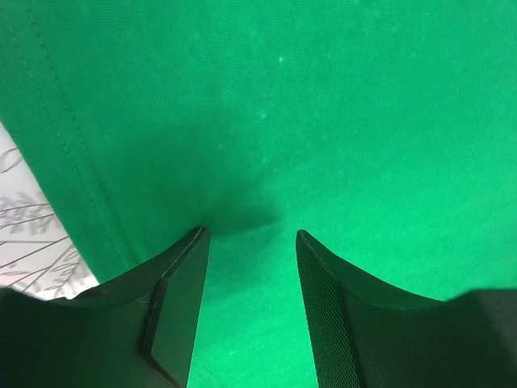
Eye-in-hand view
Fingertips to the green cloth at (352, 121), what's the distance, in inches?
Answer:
2.8
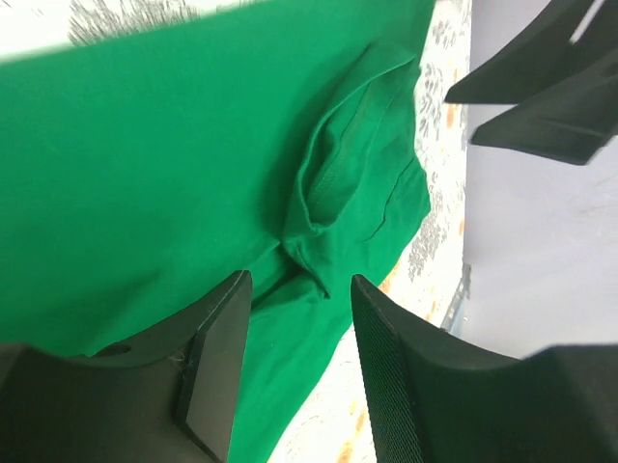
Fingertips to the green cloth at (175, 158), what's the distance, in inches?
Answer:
2.8
